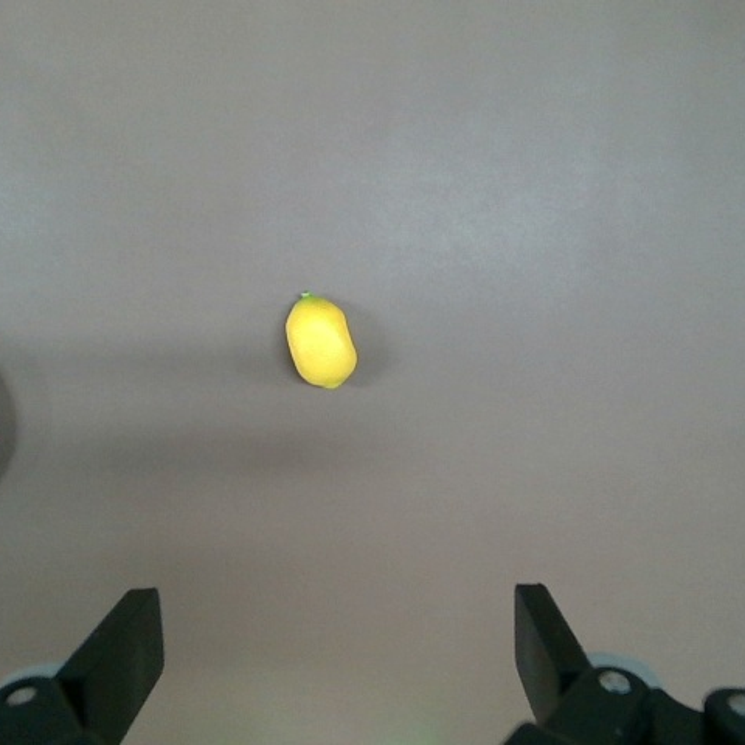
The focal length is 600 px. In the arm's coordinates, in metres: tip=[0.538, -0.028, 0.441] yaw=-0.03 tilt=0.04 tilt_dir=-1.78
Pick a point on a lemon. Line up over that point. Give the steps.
Lemon: at (318, 334)
Spot straight below the gripper: (367, 366)
Gap right in the picture ≈ -0.041 m
Gap up in the picture ≈ 0.038 m
Picture right, in the arm's axes = (cos(yaw), sin(yaw)) = (cos(-0.03), sin(-0.03)) = (1.000, -0.030)
Picture up, in the arm's axes = (-sin(yaw), cos(yaw)) = (0.030, 1.000)
Move = gap right × picture right + gap up × picture up = -0.041 × (1.000, -0.030) + 0.038 × (0.030, 1.000) = (-0.040, 0.039) m
Goal = tip + move = (0.538, -0.028) + (-0.040, 0.039) = (0.498, 0.011) m
Length of the move = √((-0.040)² + 0.039²) = 0.056 m
Lined up to begin with (within 0.02 m)? 0.056 ≥ 0.02, so no
